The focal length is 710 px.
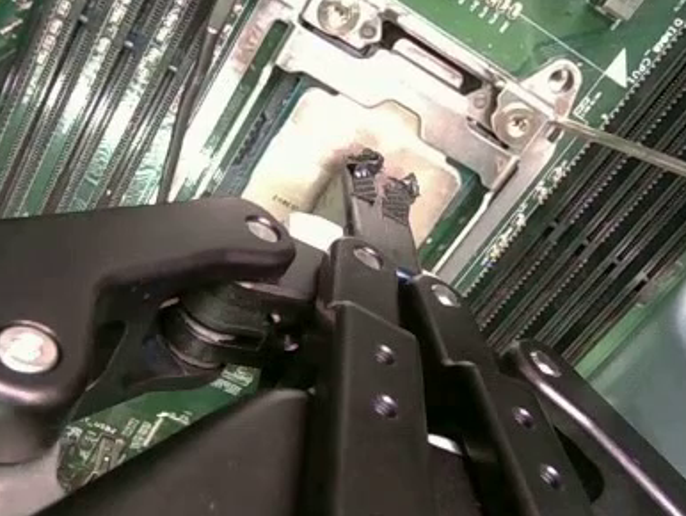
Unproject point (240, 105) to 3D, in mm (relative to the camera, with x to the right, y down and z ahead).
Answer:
(-23, -33, 154)

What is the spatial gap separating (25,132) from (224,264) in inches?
3.02

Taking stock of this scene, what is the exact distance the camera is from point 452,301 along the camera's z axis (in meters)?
0.133

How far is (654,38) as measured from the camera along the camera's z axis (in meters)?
0.155

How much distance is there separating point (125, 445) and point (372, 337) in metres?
0.132

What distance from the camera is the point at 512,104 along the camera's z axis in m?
0.154

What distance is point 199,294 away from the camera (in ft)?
0.357

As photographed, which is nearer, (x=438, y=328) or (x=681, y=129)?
(x=438, y=328)

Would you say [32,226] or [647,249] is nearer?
[32,226]

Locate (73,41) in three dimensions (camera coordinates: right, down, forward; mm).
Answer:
(-56, -45, 144)

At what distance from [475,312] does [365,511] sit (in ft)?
0.395

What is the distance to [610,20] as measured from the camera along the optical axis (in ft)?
0.501

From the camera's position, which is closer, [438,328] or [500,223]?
[438,328]

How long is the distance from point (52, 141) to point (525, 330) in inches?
4.98

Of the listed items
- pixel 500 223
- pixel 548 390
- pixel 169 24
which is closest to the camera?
pixel 548 390

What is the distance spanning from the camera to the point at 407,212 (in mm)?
154

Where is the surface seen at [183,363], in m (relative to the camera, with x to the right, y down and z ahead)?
(-0.025, 0.017, 0.110)

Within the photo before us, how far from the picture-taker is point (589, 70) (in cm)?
15.8

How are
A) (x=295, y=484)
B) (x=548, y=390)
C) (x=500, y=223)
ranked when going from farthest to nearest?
1. (x=500, y=223)
2. (x=548, y=390)
3. (x=295, y=484)

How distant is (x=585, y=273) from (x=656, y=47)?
5.7cm

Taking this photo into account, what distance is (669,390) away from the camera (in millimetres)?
177

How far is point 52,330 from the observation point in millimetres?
74

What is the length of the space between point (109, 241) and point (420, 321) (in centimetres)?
5.5
